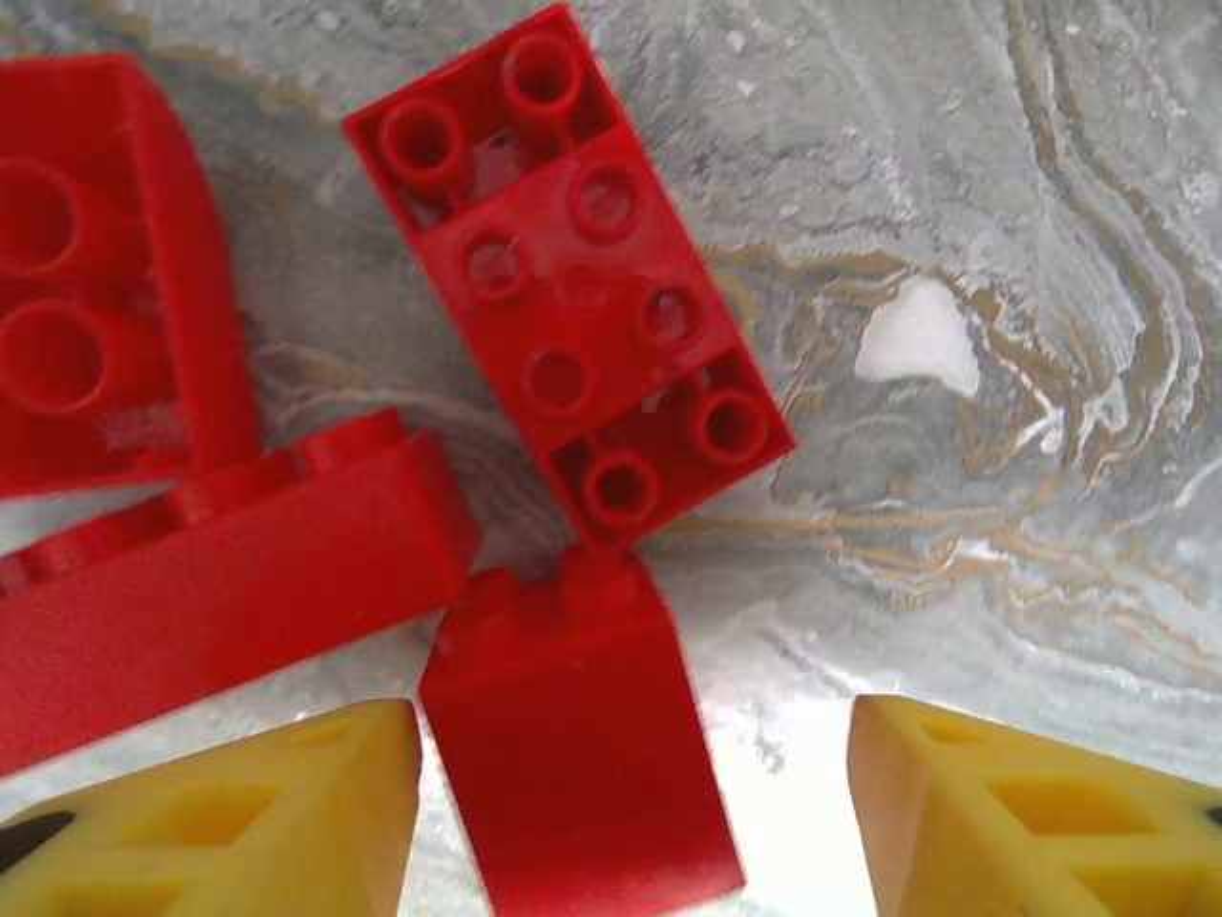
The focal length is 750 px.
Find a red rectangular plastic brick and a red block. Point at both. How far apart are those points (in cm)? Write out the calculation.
Red rectangular plastic brick: pixel (180, 597), depth ≈ 8.2 cm
Red block: pixel (558, 702), depth ≈ 8.8 cm
Offset in the image plane ≈ 4.4 cm
Depth offset = 8.8 - 8.2 = 0.6 cm
Distance = √(offset in the image plane² + depth offset²) = √(4.4² + 0.6²) = 4.4 cm
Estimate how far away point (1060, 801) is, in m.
0.070
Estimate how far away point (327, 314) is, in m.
0.110
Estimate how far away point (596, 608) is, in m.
0.092
